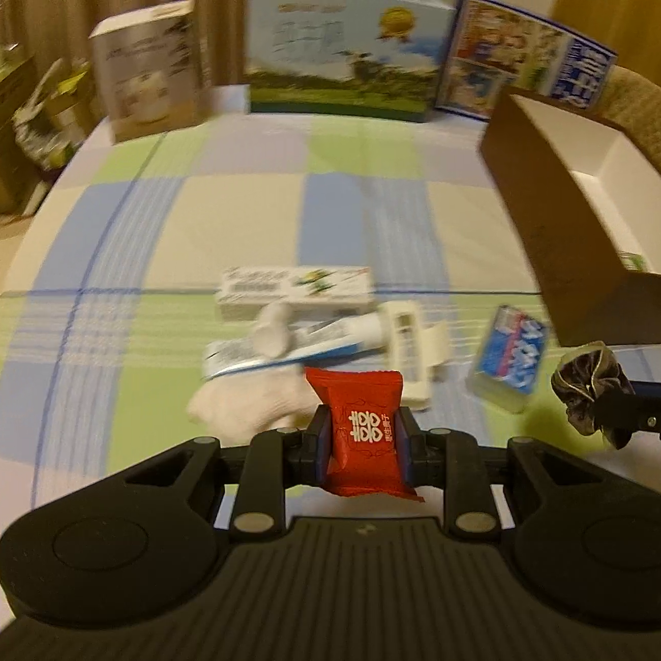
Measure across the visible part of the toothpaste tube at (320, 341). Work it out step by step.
Real span ≈ 14.2 cm
Opposite edges: (204, 363), (386, 329)
Span in the image = √((386 − 204)² + (363 − 329)²) = 185 px
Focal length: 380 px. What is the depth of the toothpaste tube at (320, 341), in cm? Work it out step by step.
Depth = focal length × real span ÷ span in the image = 380 × 14.2 ÷ 185 = 29.2 cm
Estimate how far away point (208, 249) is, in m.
0.340
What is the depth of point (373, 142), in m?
0.481
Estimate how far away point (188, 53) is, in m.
0.354
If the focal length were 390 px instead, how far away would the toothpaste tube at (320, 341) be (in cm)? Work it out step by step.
Depth = focal length × real span ÷ span in the image = 390 × 14.2 ÷ 185 = 29.9 cm
